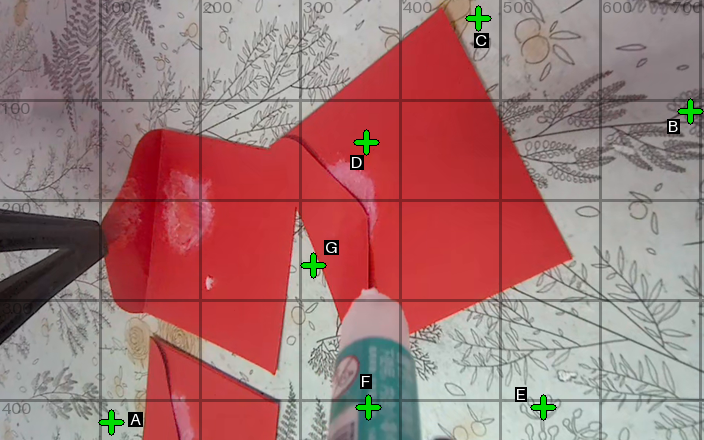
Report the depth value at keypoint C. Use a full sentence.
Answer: The range from the camera to keypoint C is 7.4 inches.
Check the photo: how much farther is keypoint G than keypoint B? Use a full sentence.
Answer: From the viewpoint, keypoint G is farther than keypoint B by approximately 3.3 inches.
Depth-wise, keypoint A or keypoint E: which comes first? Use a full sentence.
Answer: In this photo, of keypoint A and keypoint E, the one closer to the camera is keypoint E.
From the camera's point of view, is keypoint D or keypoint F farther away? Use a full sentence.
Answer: Of keypoint F and keypoint D, the more remote from the camera is keypoint D.
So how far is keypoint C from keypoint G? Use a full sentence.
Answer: Between keypoint C and keypoint G, the distance is 5.0 inches.
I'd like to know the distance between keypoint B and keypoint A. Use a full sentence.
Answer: The distance from keypoint B to keypoint A is 14.2 inches.
